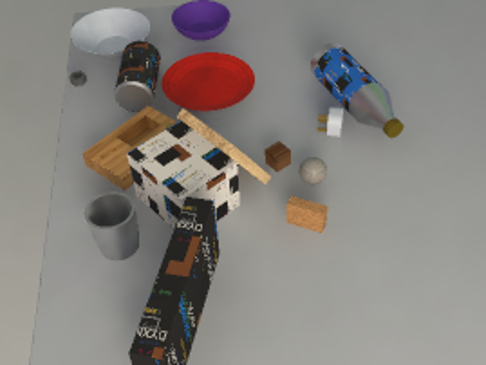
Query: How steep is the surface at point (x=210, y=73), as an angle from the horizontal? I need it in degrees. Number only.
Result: 2
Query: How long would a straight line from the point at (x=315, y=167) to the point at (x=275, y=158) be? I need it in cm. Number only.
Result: 6.8
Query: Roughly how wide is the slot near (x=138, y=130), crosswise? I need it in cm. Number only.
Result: 3.6
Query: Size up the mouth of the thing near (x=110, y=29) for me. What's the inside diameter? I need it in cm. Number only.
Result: 14.5
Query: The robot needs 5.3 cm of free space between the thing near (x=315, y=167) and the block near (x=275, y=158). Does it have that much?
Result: No
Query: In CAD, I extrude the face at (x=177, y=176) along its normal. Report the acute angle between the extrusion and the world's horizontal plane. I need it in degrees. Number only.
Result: 90
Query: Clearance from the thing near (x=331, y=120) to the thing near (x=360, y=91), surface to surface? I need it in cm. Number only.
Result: 1.0
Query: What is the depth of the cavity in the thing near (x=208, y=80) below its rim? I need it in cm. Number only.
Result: 1.0
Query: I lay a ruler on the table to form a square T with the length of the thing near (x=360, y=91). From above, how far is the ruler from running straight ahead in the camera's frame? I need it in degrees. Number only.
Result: 64
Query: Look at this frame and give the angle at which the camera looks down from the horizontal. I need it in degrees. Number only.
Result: 47
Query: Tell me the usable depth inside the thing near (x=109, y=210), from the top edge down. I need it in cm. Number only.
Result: 6.7
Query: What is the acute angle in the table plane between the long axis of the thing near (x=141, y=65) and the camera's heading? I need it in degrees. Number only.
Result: 3
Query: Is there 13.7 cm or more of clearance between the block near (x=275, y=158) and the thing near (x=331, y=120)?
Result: No
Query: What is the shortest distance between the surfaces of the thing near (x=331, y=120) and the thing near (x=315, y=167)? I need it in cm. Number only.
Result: 7.6
